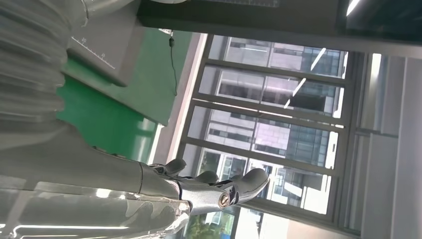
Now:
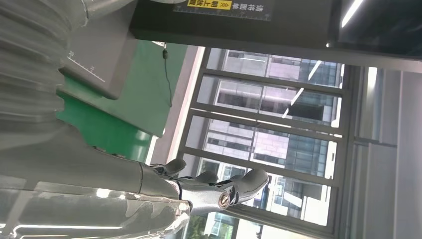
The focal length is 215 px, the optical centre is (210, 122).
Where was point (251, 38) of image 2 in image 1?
[258, 25]
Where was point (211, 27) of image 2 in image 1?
[219, 14]
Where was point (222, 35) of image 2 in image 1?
[229, 22]
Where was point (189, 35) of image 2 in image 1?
[197, 22]
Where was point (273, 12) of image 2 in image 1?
out of view
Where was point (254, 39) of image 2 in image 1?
[262, 26]
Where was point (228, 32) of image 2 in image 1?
[235, 19]
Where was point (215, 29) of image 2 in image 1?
[223, 16]
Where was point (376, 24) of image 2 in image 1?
[384, 11]
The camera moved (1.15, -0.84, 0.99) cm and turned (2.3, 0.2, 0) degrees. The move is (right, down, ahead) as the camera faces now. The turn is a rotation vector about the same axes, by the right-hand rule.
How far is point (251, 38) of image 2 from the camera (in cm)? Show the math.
Same point in image 1: (258, 25)
Lens distortion: small
Without the rotation = (258, 25) rotated by (-2.3, -0.2, 0) degrees = (256, 35)
Parallax in x = 256 - 251 = 5 px, too small to triangulate
Depth ~ 33.1 cm
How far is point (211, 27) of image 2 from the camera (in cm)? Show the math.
Same point in image 1: (219, 14)
Lens distortion: small
Without the rotation = (219, 14) rotated by (-2.3, -0.2, 0) degrees = (218, 25)
Parallax in x = 218 - 211 = 7 px, too small to triangulate
Depth ~ 34.5 cm
